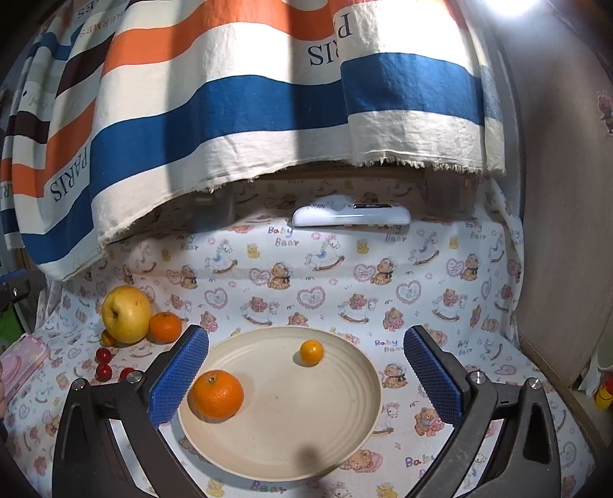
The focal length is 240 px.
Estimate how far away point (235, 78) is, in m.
0.173
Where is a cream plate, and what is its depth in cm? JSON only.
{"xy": [306, 452], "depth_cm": 14.4}
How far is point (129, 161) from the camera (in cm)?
17.6
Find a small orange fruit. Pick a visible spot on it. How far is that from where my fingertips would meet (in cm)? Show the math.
Where the fingertips would meet: at (308, 323), depth ≈ 12.9 cm
Small orange fruit: at (312, 351), depth ≈ 24.0 cm
Ahead = object depth − fingertip depth = 24.0 − 12.9 = 11.1 cm
Right of the fingertips ≈ 0.5 cm
Down from the fingertips ≈ 6.4 cm
Straight-line distance = √(ahead² + right² + down²) = √(11.1² + 0.5² + 6.4²) = 12.8 cm
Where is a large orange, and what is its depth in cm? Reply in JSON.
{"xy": [218, 393], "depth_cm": 16.9}
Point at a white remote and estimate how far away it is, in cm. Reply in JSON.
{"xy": [350, 215], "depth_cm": 25.8}
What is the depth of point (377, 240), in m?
0.273
